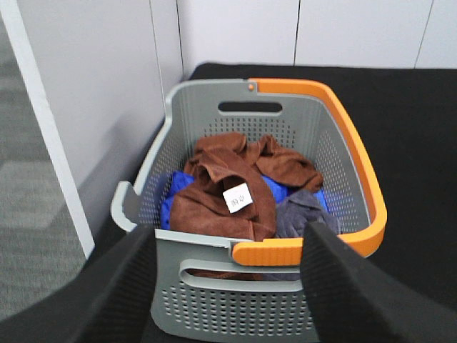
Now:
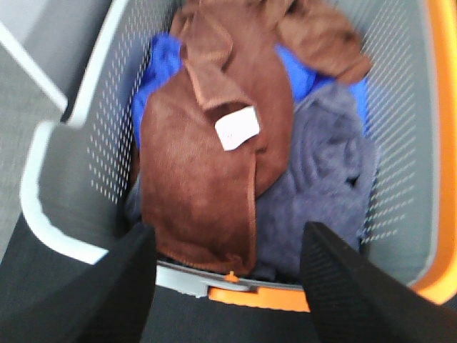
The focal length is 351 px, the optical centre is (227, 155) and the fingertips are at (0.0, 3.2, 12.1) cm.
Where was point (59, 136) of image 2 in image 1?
[130, 190]
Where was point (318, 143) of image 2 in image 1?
[295, 219]
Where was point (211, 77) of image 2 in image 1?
[218, 168]
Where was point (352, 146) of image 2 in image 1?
[320, 220]
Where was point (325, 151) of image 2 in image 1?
[301, 223]
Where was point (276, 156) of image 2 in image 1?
[267, 224]
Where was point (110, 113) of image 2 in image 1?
[149, 206]
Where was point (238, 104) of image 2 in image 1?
[237, 178]
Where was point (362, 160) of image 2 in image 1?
[328, 226]
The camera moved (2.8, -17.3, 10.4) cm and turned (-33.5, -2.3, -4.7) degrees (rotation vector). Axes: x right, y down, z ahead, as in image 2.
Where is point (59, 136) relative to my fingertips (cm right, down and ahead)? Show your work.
In image 1: (130, 190)
Lens distortion: small
Without the rotation = (130, 190) rotated by (33.5, 2.3, 4.7) degrees = (140, -38)
Disparity in y = -38 - 136 = -174 px
Pixels from centre = -38 - 155 = -193 px
Depth = (focal length * move down - pixels from centre * move ahead) / disparity = (351 * (-17.3) - (-193) * 10.4) / (-174) = (-6072.3 - (-2007.2)) / (-174) = -4065.1 / (-174) = 23.4 cm
Right of the camera: about -11.0 cm
Down from the camera: about -1.3 cm
Offset = (right, down, depth) - fingertips = (-11.0, -1.3, 23.4) - (0.0, 3.2, 12.1) = (-11.0, -4.5, 11.3) cm
If I closed now, would that point be between the fingertips? no
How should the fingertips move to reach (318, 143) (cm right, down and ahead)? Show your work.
In image 1: (295, 219)
Lens distortion: small
Without the rotation = (295, 219) rotated by (33.5, 2.3, 4.7) degrees = (318, 11)
Disparity in y = 11 - 143 = -132 px
Pixels from centre = 11 - 155 = -144 px
Depth = (focal length * move down - pixels from centre * move ahead) / disparity = (351 * (-17.3) - (-144) * 10.4) / (-132) = (-6072.3 - (-1497.6)) / (-132) = -4574.7 / (-132) = 34.7 cm
Right of the camera = (x - centre x) * depth / focal length = (318 - 227) * 34.7 / 351 = 9.0 cm
Down from the camera = (y - centre y) * depth / focal length = (143 - 155) * 34.7 / 351 = -1.2 cm
Offset = (right, down, depth) - fingertips = (9.0, -1.2, 34.7) - (0.0, 3.2, 12.1) = (9.0, -4.4, 22.6) cm
If I closed now, would that point be between the fingertips? no
